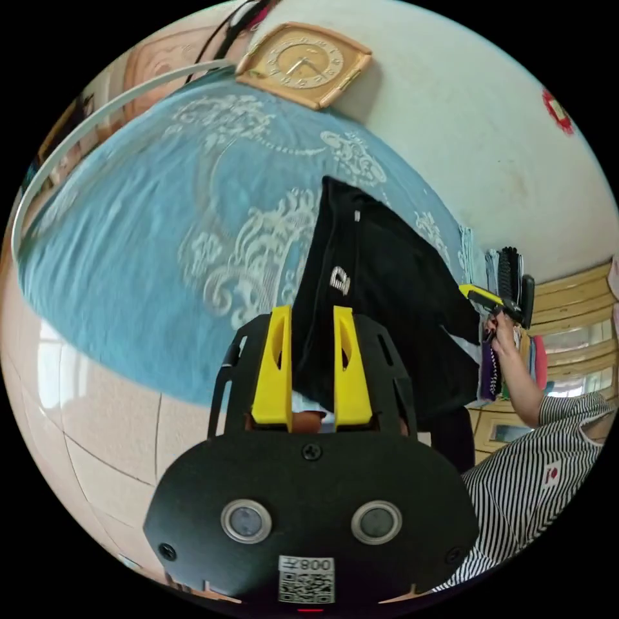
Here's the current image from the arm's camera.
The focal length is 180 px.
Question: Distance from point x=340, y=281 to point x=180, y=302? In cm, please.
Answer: 28.2

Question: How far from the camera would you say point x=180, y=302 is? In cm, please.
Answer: 22.8

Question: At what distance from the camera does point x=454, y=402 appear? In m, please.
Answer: 0.569

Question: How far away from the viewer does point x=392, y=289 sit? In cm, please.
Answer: 41.4

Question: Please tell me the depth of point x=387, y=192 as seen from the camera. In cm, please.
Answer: 54.7

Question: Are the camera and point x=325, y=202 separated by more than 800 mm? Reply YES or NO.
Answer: NO

